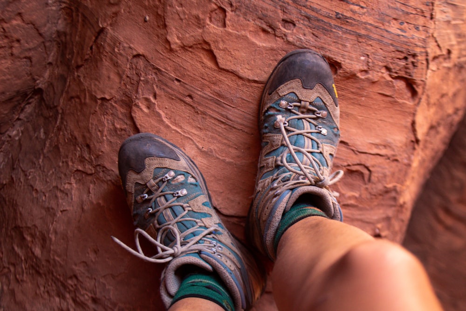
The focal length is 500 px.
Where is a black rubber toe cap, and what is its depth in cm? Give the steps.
Pixel: (303, 72)
Endpoints: (273, 71), (332, 73)
Apparent size = √((332 − 273)² + (73 − 71)²) = 59 px
Physical size ≈ 8.1 cm
Depth = focal length × physical size ÷ apparent size = 500 × 8.1 ÷ 59 = 68.6 cm
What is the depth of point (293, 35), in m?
0.72
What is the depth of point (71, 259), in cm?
71.3
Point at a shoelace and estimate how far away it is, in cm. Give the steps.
Pixel: (170, 227)
Endpoints: (143, 192), (190, 252)
Apparent size = √((190 − 143)² + (252 − 192)²) = 76 px
Physical size ≈ 9.8 cm
Depth = focal length × physical size ÷ apparent size = 500 × 9.8 ÷ 76 = 64.5 cm
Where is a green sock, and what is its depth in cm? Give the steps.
Pixel: (295, 217)
Endpoints: (273, 241), (312, 205)
Apparent size = √((312 − 273)² + (241 − 205)²) = 53 px
Physical size ≈ 6.2 cm
Depth = focal length × physical size ÷ apparent size = 500 × 6.2 ÷ 53 = 58.5 cm
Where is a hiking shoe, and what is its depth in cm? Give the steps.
Pixel: (295, 144)
Endpoints: (274, 258), (311, 51)
Apparent size = √((311 − 274)² + (258 − 51)²) = 210 px
Physical size ≈ 28.9 cm
Depth = focal length × physical size ÷ apparent size = 500 × 28.9 ÷ 210 = 68.8 cm
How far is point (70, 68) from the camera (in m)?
0.76
